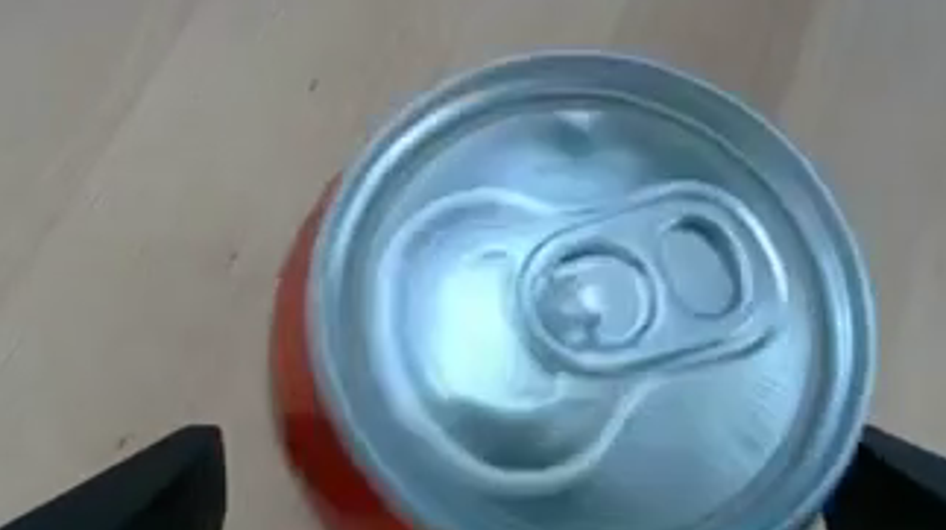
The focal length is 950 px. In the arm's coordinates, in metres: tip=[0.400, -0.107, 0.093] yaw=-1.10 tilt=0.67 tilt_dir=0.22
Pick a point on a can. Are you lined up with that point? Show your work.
Can: pixel (572, 335)
Going straight down, the gripper lands at: (509, 465)
Offset right in the image ~ 0.002 m
Offset up in the image ~ 0.010 m
Image right, in the arm's axes = (cos(yaw), sin(yaw)) = (cos(-1.10), sin(-1.10)) = (0.454, -0.891)
Image up, in the arm's axes = (-sin(yaw), cos(yaw)) = (0.891, 0.454)
Move = offset right * image right + offset up * image up = 0.002 * (0.454, -0.891) + 0.010 * (0.891, 0.454) = (0.010, 0.003) m
Target = tip + move = (0.400, -0.107) + (0.010, 0.003) = (0.410, -0.104) m
Distance to move = sqrt(0.010**2 + 0.003**2) = 0.010 m
Lined up (within 0.02 m)? 0.010 < 0.02, so yes
